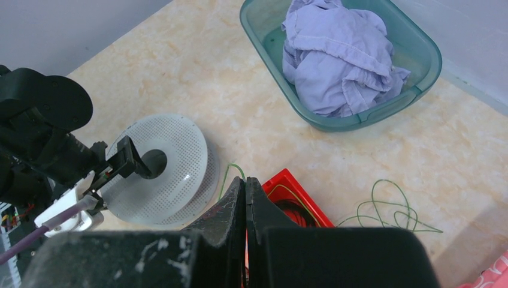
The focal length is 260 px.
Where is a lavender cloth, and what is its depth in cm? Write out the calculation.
Location: (346, 79)
Endpoints: (283, 58), (390, 58)
Apparent size = 390 - 283 = 107 px
True size ≈ 19.3 cm
Distance = focal length * true size / apparent size = 260 * 19.3 / 107 = 46.9 cm
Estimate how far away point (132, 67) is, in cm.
64.0
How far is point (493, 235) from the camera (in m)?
0.366
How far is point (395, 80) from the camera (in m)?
0.455
